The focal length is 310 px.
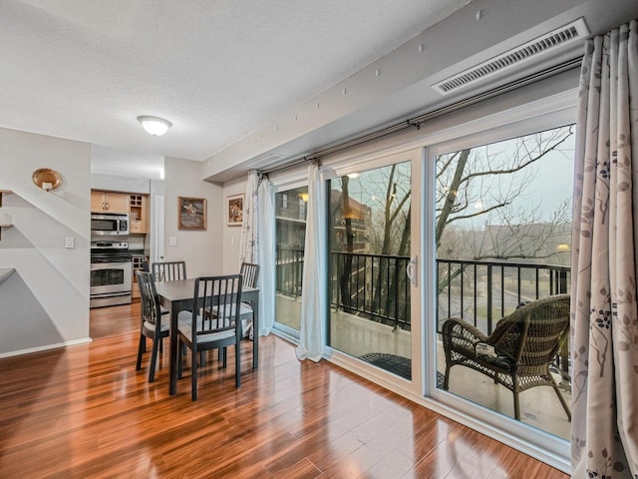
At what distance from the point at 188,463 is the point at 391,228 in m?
2.20

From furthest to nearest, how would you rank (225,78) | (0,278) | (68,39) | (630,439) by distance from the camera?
(0,278) > (225,78) > (68,39) > (630,439)

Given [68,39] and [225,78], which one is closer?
[68,39]

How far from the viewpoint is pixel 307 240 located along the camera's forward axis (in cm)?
327

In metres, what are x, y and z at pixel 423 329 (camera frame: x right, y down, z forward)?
(0.81, 0.70, 2.37)

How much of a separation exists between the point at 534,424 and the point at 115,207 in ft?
22.4

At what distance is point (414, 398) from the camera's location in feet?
7.87

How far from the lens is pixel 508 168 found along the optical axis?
205 cm

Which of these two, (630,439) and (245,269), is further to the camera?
(245,269)

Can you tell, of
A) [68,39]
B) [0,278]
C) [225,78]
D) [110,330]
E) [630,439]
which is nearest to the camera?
[630,439]

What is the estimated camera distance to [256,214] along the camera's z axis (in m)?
3.98

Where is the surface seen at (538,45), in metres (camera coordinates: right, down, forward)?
(1.06, -0.93, 1.48)

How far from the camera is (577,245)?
1.43 m

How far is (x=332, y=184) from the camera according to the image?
10.9 feet

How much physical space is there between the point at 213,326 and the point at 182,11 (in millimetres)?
2196

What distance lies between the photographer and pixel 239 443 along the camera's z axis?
1912 mm

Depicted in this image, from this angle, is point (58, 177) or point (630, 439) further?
point (58, 177)

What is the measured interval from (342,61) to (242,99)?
3.25ft

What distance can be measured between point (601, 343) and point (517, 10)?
1510 mm

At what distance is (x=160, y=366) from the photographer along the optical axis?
301 cm

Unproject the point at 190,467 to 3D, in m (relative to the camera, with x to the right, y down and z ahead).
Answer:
(-0.71, 1.27, 1.71)

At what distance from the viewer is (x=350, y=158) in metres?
2.94

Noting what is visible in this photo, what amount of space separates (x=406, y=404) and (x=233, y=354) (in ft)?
6.22
